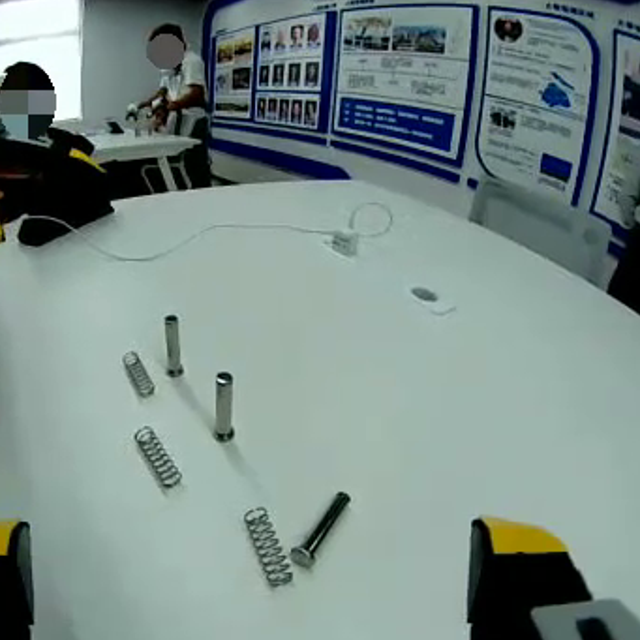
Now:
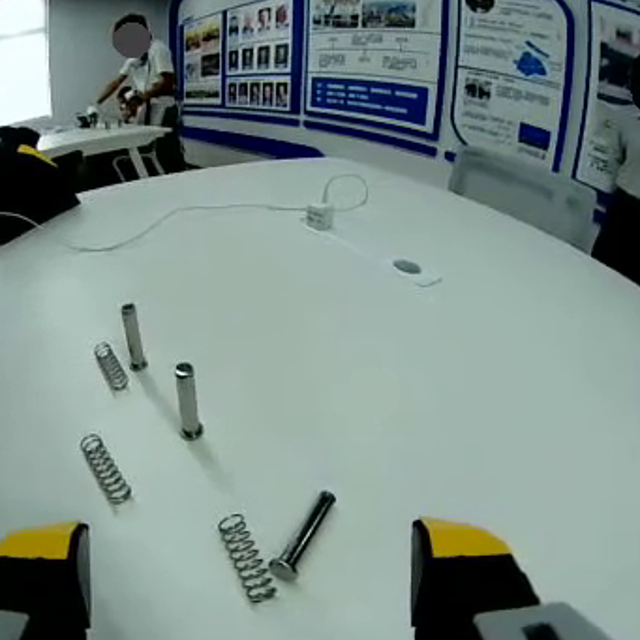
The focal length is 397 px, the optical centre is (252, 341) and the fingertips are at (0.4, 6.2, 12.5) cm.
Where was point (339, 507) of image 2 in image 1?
[352, 506]
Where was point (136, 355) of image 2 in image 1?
[173, 362]
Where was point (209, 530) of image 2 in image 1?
[235, 520]
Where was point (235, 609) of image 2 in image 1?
[255, 591]
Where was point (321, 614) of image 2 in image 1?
[332, 600]
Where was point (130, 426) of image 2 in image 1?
[166, 426]
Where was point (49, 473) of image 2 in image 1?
[87, 466]
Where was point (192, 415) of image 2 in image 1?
[226, 419]
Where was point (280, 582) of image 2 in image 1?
[297, 568]
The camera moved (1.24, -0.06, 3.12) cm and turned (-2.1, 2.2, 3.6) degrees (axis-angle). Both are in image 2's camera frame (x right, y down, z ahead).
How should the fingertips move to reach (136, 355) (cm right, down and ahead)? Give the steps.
Same point in image 1: (173, 362)
Lens distortion: too large to triangulate
Estimated depth ≈ 31.5 cm
Right of the camera ≈ -9.5 cm
Down from the camera ≈ 1.2 cm
Offset = (right, down, depth) - fingertips = (-9.5, 1.2, 31.5) - (0.4, 6.2, 12.5) = (-9.9, -5.0, 19.0) cm
Is that point where the fingertips would close? no
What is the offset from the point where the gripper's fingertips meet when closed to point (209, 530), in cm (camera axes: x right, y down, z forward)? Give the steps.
Same point in image 1: (235, 520)
Lens distortion: significant, but it mostly cancels in the depth
Without the rotation = (235, 520) rotated by (2.1, -2.2, -3.6) degrees = (231, 504)
Shift in y = 504 - 530 = -26 px
Pixels from centre = 504 - 341 = 163 px
Depth = (focal length * move down - pixels from centre * move ahead) / shift = (397 * (-0.06) - 163 * 3.12) / (-26) = (-23.82 - 508.56) / (-26) = -532.38 / (-26) = 20.5 cm
Right of the camera ≈ -2.4 cm
Down from the camera ≈ 10.6 cm
Offset = (right, down, depth) - fingertips = (-2.4, 10.6, 20.5) - (0.4, 6.2, 12.5) = (-2.8, 4.4, 8.0) cm
Is that point where the fingertips would close? no
